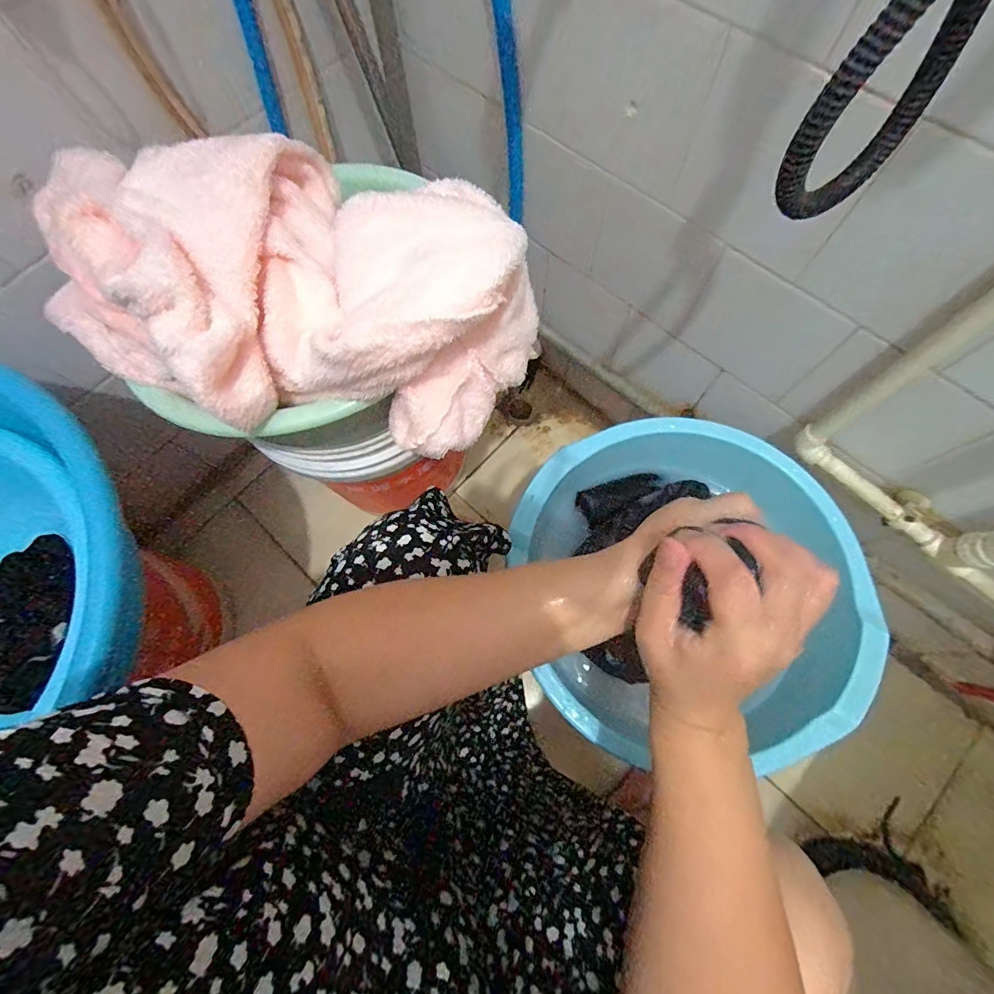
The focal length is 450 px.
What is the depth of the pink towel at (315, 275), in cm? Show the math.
Endpoints: (47, 250), (539, 317)
Physical span ≈ 40.5 cm
Span in pixels = √((539 − 47)² + (317 − 250)²) = 497 px
Distance = focal length × physical span ÷ span in pixels = 450 × 40.5 ÷ 497 = 36.7 cm
